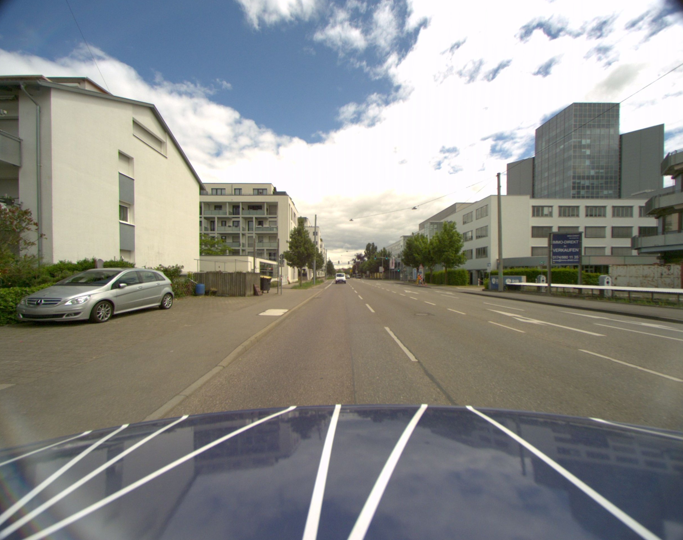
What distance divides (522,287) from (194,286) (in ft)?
84.8

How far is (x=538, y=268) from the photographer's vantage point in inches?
1306

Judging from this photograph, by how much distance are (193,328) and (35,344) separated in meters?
3.04

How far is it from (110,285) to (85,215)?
7517mm

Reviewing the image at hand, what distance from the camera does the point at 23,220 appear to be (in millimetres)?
7230

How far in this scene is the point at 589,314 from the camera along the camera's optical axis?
411 inches

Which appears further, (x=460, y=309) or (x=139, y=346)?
(x=460, y=309)

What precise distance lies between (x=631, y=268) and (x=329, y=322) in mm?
31476

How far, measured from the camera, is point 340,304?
13.6 m

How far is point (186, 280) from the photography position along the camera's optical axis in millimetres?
15485

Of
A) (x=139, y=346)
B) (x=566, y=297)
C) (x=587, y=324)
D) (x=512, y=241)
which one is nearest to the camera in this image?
(x=139, y=346)

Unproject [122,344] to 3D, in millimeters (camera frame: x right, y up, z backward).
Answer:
(-4858, -1656, -5548)

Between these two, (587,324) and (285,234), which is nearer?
(587,324)

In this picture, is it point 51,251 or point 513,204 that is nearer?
point 51,251

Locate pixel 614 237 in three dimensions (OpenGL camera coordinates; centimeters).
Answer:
(4893, 569, -4650)

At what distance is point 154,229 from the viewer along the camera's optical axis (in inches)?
650

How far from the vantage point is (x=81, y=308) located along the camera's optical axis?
6491 mm

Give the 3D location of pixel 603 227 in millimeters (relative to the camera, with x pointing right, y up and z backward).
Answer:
(47897, 7717, -47346)

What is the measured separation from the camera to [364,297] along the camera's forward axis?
55.9 feet

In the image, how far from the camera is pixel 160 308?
375 inches

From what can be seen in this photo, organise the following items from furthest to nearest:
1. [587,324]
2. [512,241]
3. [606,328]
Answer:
[512,241]
[587,324]
[606,328]

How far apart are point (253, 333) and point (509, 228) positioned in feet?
162

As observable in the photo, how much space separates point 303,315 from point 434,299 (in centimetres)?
889
